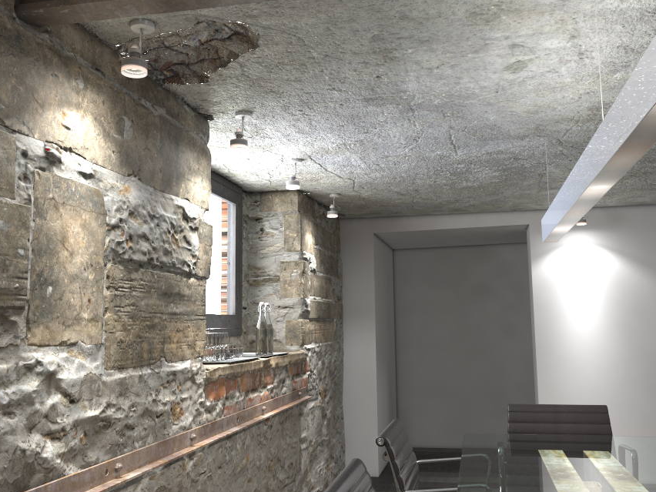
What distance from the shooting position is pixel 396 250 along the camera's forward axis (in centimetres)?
717

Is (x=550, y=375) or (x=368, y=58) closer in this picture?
(x=368, y=58)

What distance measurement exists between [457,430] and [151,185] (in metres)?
5.21

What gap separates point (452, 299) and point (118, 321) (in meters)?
5.18

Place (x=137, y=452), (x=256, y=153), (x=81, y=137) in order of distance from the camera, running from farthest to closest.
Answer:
(x=256, y=153) → (x=137, y=452) → (x=81, y=137)

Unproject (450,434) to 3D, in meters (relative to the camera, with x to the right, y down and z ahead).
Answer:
(1.22, 1.88, 6.85)

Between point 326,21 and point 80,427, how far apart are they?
1391 mm

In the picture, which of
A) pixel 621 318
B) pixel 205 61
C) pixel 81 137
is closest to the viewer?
pixel 81 137

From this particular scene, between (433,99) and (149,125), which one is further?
(433,99)

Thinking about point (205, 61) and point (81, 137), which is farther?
point (205, 61)

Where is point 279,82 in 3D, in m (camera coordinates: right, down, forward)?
(-0.18, -0.62, 2.56)

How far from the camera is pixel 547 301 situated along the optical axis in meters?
5.49

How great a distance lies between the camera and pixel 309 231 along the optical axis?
476 cm

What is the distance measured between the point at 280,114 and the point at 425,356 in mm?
4538

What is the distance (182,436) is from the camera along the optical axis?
2570 millimetres

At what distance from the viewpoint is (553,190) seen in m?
4.75

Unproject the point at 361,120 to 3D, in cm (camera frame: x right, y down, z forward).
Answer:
(15, -56, 306)

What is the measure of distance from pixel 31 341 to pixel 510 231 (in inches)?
191

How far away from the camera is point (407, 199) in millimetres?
5016

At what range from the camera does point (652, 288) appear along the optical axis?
17.5ft

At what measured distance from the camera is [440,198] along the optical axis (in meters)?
5.00

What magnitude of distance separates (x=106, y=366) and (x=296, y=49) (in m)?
1.19

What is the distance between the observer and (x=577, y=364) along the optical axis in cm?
539
